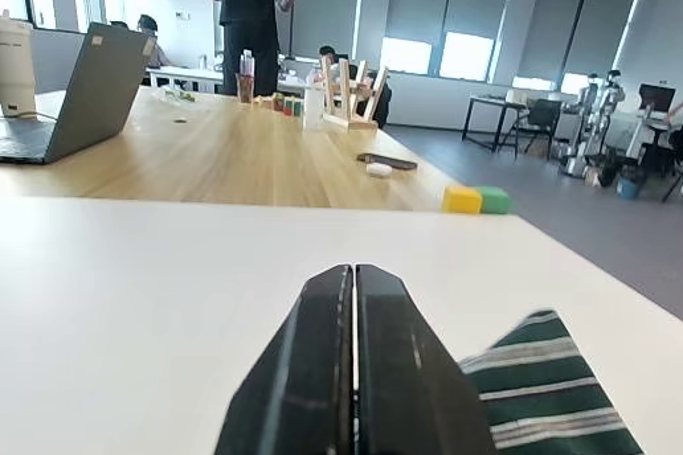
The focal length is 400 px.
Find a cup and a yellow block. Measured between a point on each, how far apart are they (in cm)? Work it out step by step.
Cup: pixel (8, 35), depth ~ 84.7 cm
Yellow block: pixel (461, 200), depth ~ 61.2 cm
Gap in the image plane ~ 97.8 cm
Depth gap = 84.7 - 61.2 = 23.5 cm
Distance = sqrt(gap in the image plane**2 + depth gap**2) = sqrt(97.8**2 + 23.5**2) = 100.6 cm
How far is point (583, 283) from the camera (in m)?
0.434
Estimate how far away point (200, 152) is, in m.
0.818
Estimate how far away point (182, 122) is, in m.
1.134
